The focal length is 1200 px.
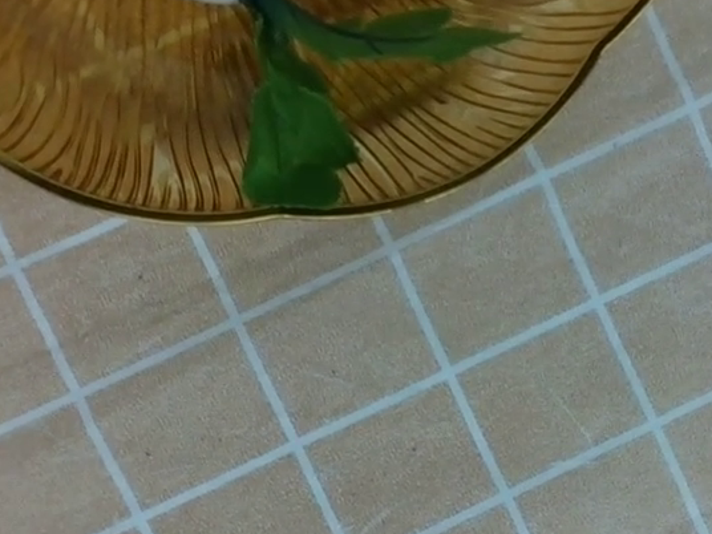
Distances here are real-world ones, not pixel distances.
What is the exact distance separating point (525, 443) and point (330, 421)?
57 mm

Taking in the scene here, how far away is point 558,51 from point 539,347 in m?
0.083

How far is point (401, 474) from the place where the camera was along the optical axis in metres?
0.339

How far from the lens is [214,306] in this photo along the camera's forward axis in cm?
34.1

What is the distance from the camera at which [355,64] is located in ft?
1.113

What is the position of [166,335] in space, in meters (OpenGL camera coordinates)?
(-0.053, -0.019, -0.340)

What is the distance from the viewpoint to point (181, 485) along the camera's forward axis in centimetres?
33.8

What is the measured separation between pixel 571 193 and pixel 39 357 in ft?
0.515

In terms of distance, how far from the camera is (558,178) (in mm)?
344

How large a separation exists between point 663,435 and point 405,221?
0.319ft

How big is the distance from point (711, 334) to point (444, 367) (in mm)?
79

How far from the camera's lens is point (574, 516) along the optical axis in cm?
33.9

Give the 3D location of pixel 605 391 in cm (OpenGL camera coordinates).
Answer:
(7.2, -3.6, -34.2)

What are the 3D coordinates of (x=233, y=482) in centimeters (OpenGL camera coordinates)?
(-3.5, -6.1, -33.8)

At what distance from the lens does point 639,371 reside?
34.2 cm

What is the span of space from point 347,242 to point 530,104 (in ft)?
0.214

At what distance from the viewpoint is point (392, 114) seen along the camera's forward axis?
33.4cm

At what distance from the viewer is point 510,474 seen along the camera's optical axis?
34.0 centimetres
